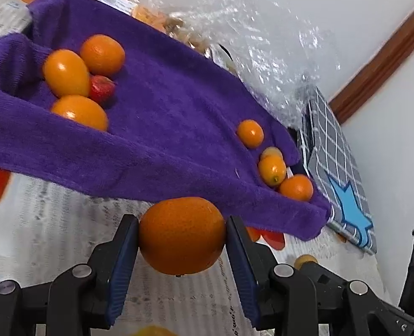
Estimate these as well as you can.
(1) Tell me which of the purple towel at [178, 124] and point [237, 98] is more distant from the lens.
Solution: Point [237, 98].
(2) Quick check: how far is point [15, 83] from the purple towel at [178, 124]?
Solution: 5.9 inches.
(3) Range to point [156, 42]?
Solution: 11.1 inches.
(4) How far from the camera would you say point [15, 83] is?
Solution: 4.8 inches.
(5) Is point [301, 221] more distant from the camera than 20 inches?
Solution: No.
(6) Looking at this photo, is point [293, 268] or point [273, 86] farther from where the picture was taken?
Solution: Point [273, 86].
